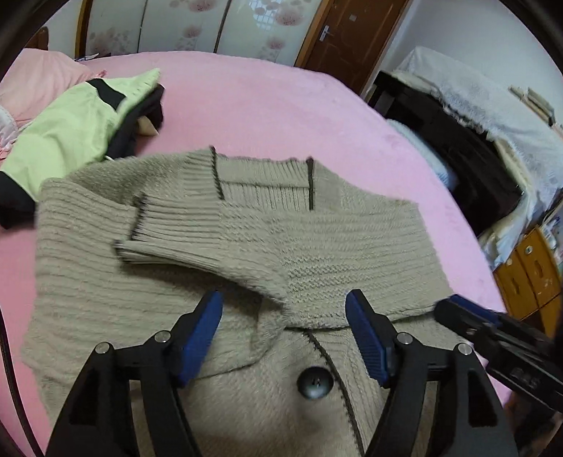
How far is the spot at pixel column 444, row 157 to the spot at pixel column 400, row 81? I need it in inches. It comes to 26 in.
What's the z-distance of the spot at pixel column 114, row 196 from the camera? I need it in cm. That's 17 cm.
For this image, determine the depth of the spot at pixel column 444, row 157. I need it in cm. Approximately 116 cm.
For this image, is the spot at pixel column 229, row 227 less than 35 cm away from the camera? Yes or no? yes
